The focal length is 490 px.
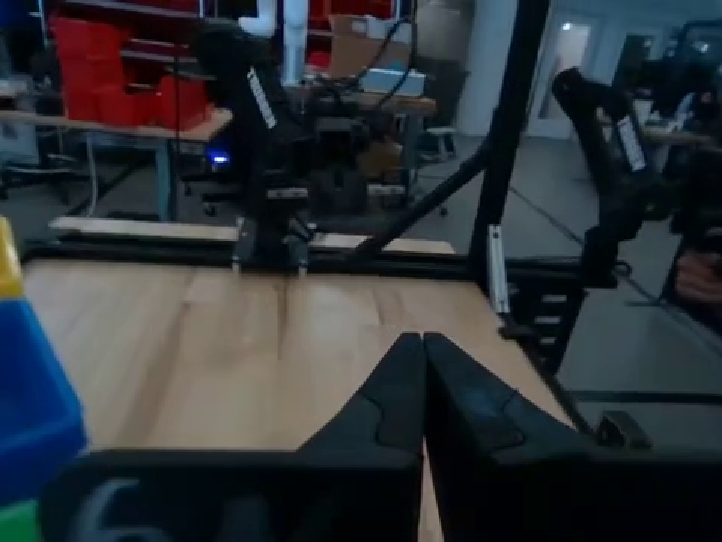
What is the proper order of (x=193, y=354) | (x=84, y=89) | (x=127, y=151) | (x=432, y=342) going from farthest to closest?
1. (x=127, y=151)
2. (x=84, y=89)
3. (x=193, y=354)
4. (x=432, y=342)

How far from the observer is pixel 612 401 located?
200.2cm

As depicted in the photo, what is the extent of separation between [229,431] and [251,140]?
435 mm

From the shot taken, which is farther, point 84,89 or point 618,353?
point 618,353

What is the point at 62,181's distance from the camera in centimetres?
354.8

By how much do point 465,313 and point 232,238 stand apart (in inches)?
18.02

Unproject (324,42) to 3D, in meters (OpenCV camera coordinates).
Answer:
(-0.213, -1.332, 2.866)

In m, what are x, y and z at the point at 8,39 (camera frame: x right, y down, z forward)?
(-2.614, -1.713, 3.719)

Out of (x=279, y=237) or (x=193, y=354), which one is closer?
(x=193, y=354)

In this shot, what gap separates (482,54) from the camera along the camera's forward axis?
5.262 meters

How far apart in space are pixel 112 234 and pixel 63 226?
87 millimetres

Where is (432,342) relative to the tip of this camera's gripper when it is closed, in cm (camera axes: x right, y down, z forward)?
(0.0, -0.6, -1.0)

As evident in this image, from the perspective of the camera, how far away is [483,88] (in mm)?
5363

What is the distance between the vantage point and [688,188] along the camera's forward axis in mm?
747

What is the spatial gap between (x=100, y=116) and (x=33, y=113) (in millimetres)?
292

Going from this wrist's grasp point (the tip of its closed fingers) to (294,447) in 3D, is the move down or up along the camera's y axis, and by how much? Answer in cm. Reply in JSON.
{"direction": "down", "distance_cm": 15.3}

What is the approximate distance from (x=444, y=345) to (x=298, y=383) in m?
0.493

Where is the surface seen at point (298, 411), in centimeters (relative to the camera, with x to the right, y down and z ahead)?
(-6.6, 15.1, 52.5)

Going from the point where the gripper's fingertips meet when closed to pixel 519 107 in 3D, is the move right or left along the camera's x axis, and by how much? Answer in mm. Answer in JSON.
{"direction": "right", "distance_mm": 234}

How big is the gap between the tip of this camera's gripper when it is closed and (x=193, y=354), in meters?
0.543

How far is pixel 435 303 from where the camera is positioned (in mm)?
789

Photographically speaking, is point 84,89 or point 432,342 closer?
point 432,342

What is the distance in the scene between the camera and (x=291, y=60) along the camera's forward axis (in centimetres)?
221.7

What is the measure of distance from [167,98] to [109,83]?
247mm

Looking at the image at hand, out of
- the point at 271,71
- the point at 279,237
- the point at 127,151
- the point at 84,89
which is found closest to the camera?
the point at 271,71

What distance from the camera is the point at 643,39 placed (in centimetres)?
500.1

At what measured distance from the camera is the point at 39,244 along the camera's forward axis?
2.600ft
